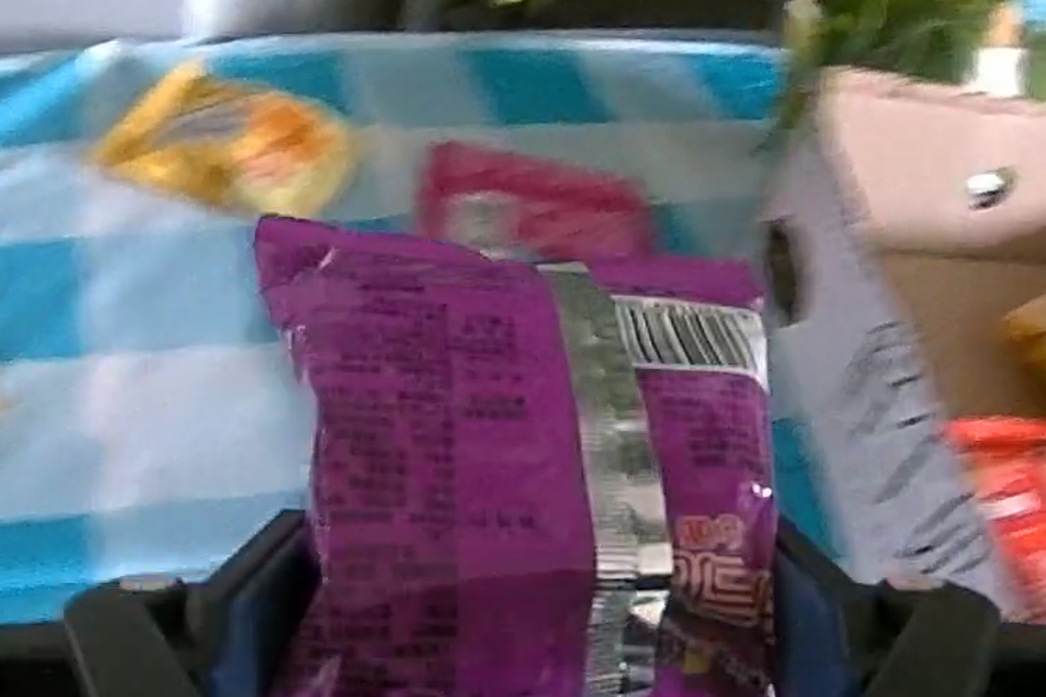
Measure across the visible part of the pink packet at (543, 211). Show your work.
Actual span ≈ 8.9 cm
Edges: (419, 183), (656, 237)
Apparent span = √((656 - 419)² + (237 - 183)²) = 243 px
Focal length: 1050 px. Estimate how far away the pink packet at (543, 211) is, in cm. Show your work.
Distance from the camera = focal length · actual span / apparent span = 1050 · 8.9 / 243 = 38.5 cm
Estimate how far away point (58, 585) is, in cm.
24.3
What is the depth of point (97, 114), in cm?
38.1
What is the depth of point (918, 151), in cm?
36.3
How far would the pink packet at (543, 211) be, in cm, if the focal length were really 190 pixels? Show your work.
Distance from the camera = focal length · actual span / apparent span = 190 · 8.9 / 243 = 7.0 cm
